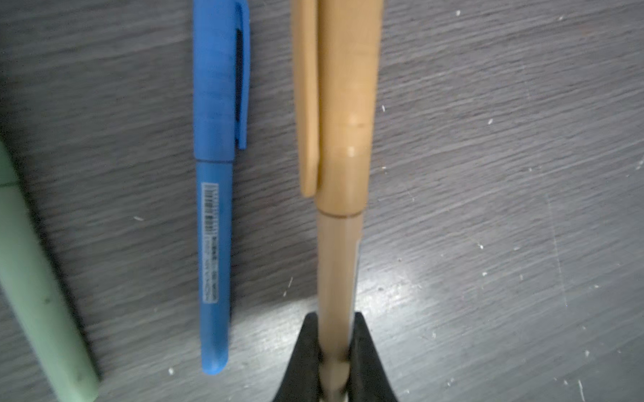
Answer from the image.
(1) Please tell me the depth of the spot at pixel (595, 179) as seen from the camera.
1: 24 centimeters 2: 12 centimeters
Solution: 2
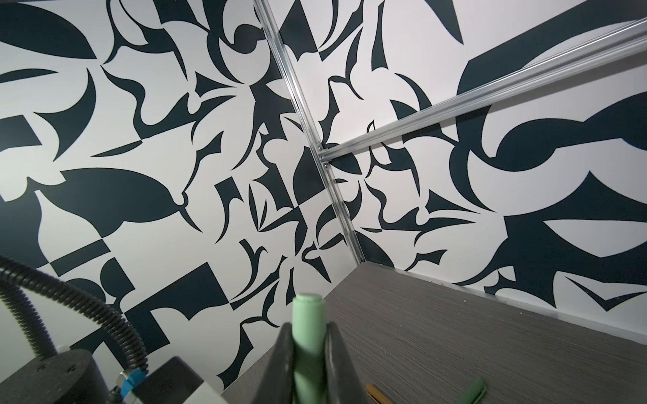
(2) Please tell me the depth of the spot at pixel (299, 224) as seen from the camera.
1: 145 centimeters 2: 79 centimeters 3: 23 centimeters 4: 43 centimeters
Solution: 2
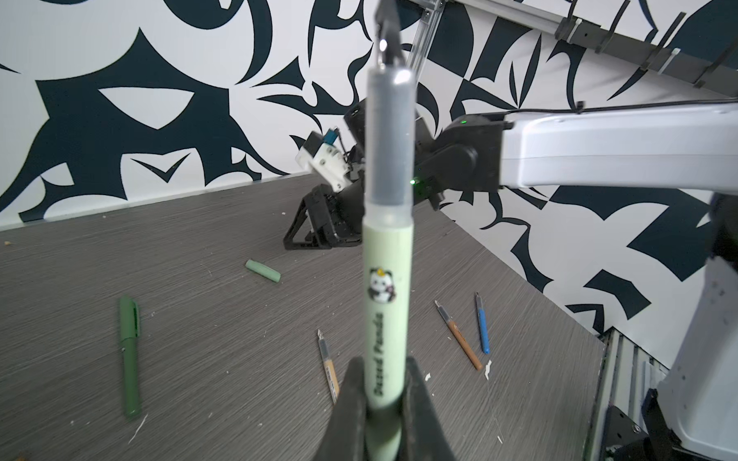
(3) Please tell me the depth of the spot at pixel (531, 159) as seen from the camera.
1: 22 centimeters 2: 147 centimeters 3: 42 centimeters 4: 79 centimeters
Solution: 1
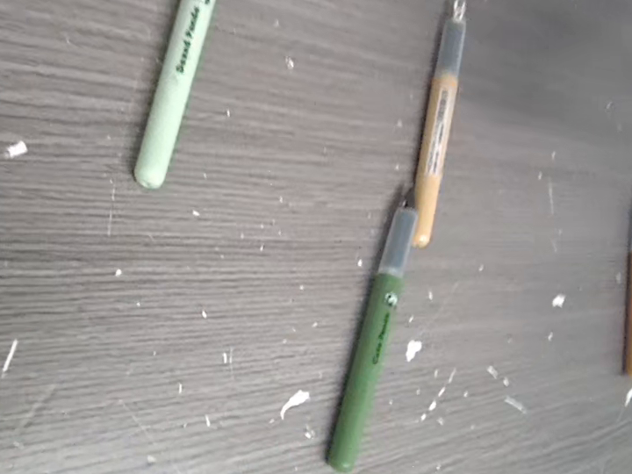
(4) Please tell me the depth of the spot at pixel (89, 298) as seen from the camera.
1: 4 centimeters 2: 17 centimeters 3: 38 centimeters 4: 8 centimeters
Solution: 2
